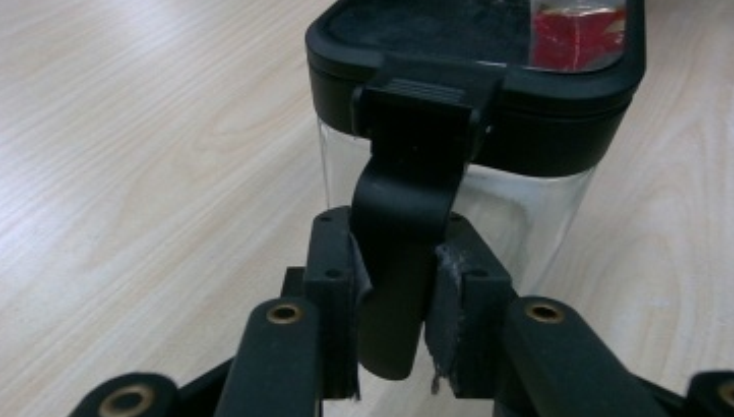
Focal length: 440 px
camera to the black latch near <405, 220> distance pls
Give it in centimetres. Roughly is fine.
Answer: 8 cm
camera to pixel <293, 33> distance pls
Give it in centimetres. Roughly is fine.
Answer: 28 cm
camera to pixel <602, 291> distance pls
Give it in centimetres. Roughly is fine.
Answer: 16 cm
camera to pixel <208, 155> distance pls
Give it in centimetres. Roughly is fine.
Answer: 21 cm
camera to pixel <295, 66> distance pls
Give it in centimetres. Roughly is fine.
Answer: 26 cm
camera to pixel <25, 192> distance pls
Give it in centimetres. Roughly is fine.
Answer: 19 cm
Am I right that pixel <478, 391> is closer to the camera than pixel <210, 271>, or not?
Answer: yes
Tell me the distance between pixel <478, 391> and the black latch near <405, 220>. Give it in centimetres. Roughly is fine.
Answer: 3 cm
